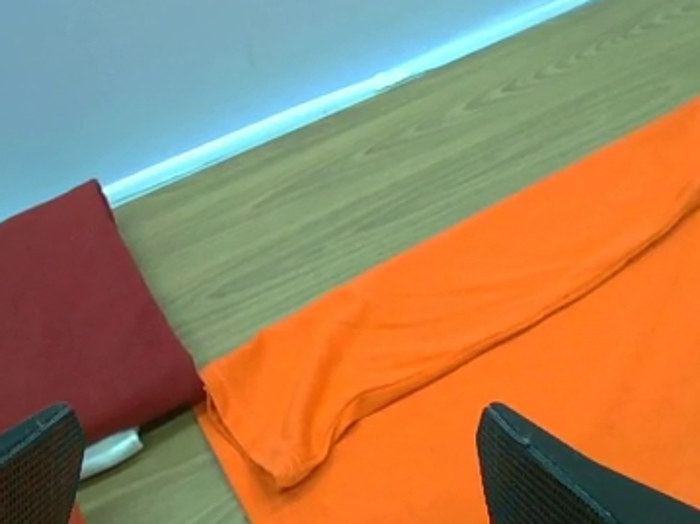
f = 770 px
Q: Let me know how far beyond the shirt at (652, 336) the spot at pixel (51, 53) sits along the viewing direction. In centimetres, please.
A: 10.8 centimeters
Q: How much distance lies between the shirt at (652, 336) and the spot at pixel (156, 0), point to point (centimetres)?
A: 41.3 centimeters
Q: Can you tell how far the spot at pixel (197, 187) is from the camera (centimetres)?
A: 61.7 centimeters
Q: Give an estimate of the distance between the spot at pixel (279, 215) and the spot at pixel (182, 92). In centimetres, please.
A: 13.7 centimeters
